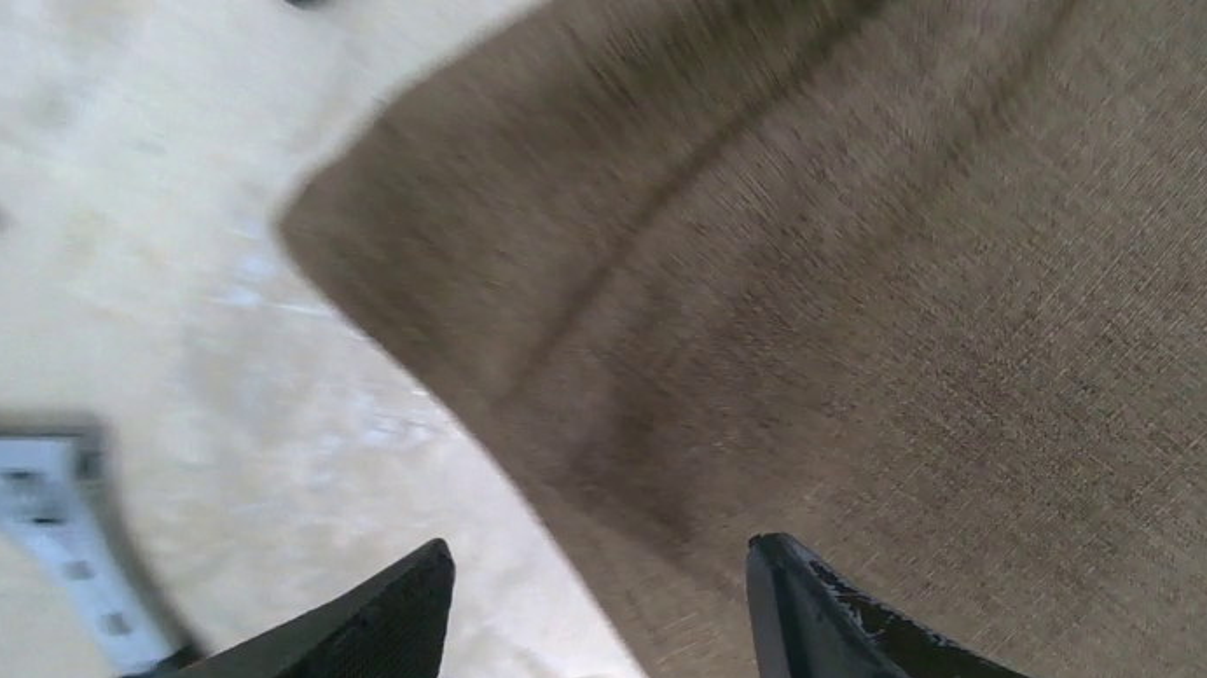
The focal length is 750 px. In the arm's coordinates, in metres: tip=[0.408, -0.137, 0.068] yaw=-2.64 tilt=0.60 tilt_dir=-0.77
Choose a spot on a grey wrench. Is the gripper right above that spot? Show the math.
Grey wrench: pixel (25, 479)
Where the gripper would land: (662, 467)
Offset right in the picture ≈ -0.195 m
Offset up in the picture ≈ -0.013 m
Picture right, in the arm's axes = (cos(yaw), sin(yaw)) = (cos(-2.64), sin(-2.64)) = (-0.877, -0.481)
Picture up, in the arm's axes = (-sin(yaw), cos(yaw)) = (0.481, -0.877)
Move = offset right · picture right + offset up · picture up = -0.195 · (-0.877, -0.481) + (-0.013) · (0.481, -0.877) = (0.165, 0.105) m
Goal = tip + move = (0.408, -0.137) + (0.165, 0.105) = (0.573, -0.032) m
Length of the move = √(0.165² + 0.105²) = 0.196 m
Lined up (within 0.02 m)? 0.196 ≥ 0.02, so no
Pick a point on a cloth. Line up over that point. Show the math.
Cloth: pixel (882, 278)
Where the gripper would land: (662, 467)
Offset right in the picture ≈ 0.052 m
Offset up in the picture ≈ 0.050 m
Picture right, in the arm's axes = (cos(yaw), sin(yaw)) = (cos(-2.64), sin(-2.64)) = (-0.877, -0.481)
Picture up, in the arm's axes = (-sin(yaw), cos(yaw)) = (0.481, -0.877)
Move = offset right · picture right + offset up · picture up = 0.052 · (-0.877, -0.481) + 0.050 · (0.481, -0.877) = (-0.022, -0.069) m
Goal = tip + move = (0.408, -0.137) + (-0.022, -0.069) = (0.386, -0.206) m
Length of the move = √((-0.022)² + (-0.069)²) = 0.072 m
Lined up before moving (within 0.02 m)? 0.072 ≥ 0.02, so no
